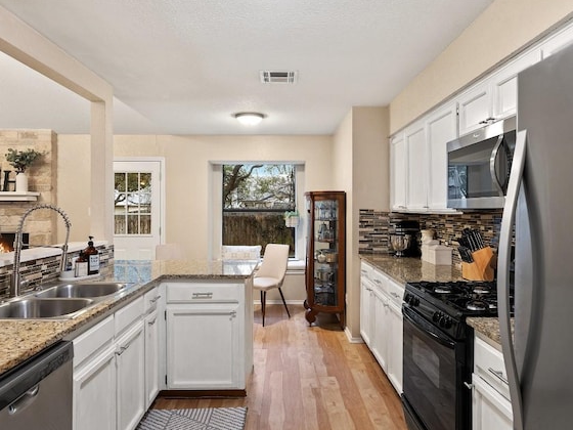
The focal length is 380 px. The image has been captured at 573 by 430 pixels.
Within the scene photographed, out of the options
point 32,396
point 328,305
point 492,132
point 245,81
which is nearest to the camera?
point 32,396

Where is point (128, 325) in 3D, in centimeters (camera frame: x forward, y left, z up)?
(209, 86, -60)

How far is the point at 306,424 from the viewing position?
2.43m

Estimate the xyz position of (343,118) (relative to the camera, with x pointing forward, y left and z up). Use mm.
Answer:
(4475, -656, 1121)

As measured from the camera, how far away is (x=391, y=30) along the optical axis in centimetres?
235

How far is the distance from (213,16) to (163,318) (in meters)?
1.94

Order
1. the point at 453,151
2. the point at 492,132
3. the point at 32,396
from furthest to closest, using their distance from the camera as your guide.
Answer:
1. the point at 453,151
2. the point at 492,132
3. the point at 32,396

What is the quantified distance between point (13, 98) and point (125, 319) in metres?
3.04

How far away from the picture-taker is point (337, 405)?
2666 mm

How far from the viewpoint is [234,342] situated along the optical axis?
2.67m

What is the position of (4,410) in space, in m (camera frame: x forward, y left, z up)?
(1.12, 0.83, -0.57)

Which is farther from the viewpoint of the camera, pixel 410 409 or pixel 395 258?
pixel 395 258

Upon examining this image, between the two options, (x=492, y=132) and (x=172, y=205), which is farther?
(x=172, y=205)

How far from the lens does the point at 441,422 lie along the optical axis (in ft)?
5.85

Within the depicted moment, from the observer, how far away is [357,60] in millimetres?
2813

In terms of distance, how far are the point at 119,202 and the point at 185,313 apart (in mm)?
3376

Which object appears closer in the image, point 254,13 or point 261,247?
point 254,13

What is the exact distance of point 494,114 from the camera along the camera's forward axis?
6.83 ft

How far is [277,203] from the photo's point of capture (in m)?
5.83

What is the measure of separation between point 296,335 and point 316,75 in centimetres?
266

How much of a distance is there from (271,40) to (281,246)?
2.94 metres

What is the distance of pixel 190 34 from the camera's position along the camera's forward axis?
2.38 m

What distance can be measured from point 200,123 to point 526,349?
4.36 m
